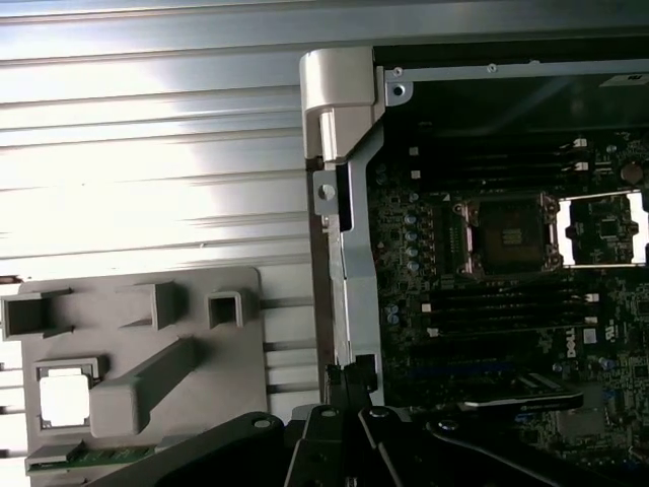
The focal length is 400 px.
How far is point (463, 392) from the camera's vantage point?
30.5cm

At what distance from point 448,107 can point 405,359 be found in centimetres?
21.3

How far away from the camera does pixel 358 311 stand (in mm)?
205

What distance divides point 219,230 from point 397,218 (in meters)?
0.162

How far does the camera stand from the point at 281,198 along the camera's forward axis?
37.3 centimetres

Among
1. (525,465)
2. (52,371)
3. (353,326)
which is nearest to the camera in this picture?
(525,465)

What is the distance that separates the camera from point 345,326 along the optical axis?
211mm

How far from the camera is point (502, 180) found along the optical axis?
1.180 feet

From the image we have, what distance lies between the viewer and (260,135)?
14.66 inches

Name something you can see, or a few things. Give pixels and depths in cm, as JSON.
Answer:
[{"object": "grey fixture", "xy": [143, 334], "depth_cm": 36.4}, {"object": "socket", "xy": [512, 235], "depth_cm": 35.9}, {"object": "cpu", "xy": [64, 396], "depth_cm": 34.7}, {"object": "green board strip", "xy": [91, 458], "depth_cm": 34.8}]

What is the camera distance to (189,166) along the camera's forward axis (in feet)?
1.218

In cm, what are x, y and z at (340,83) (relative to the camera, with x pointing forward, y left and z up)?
(20.6, -0.9, 8.6)

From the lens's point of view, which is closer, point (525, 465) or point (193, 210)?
point (525, 465)

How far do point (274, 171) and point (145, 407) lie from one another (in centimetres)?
22.2

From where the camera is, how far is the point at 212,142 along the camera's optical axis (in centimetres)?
37.2

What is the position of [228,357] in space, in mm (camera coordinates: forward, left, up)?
(368, 86, -98)

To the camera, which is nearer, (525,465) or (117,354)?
(525,465)

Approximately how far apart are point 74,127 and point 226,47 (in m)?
0.160
